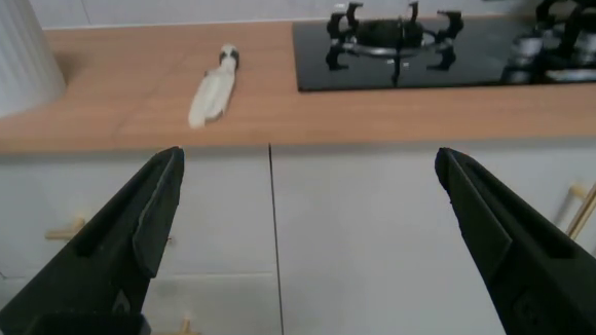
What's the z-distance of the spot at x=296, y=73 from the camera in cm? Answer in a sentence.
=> It's 45.1 centimetres away.
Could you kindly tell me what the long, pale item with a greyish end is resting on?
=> The long, pale item is on the wooden countertop.
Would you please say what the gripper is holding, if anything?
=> Nothing, it is empty.
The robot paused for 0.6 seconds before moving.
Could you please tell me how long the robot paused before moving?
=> The robot paused for 0.6 seconds.
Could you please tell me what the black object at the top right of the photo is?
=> It is a stove top with burner grates.
